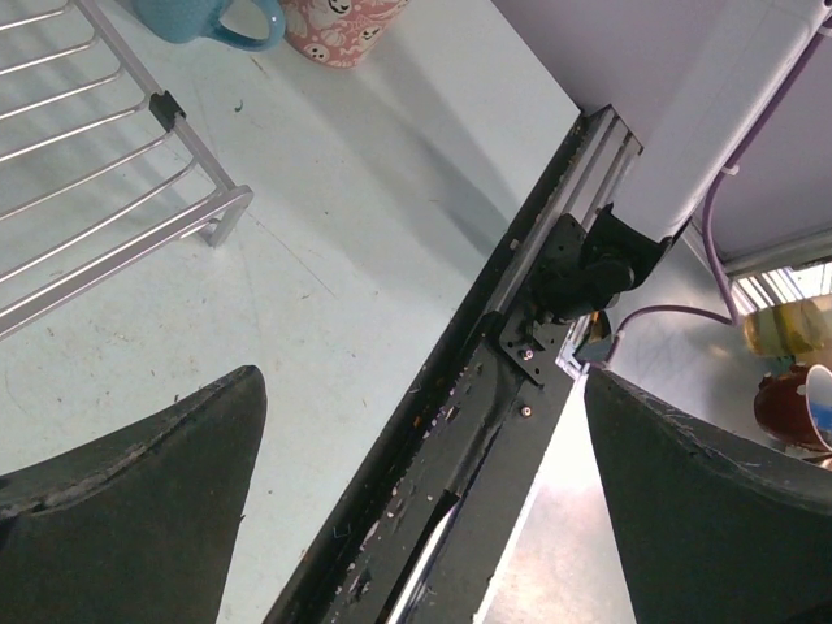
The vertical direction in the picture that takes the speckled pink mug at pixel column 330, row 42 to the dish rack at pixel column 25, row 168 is down.
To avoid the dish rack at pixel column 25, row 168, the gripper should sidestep right.
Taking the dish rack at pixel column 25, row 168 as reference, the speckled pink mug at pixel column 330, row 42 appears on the right side in the photo.
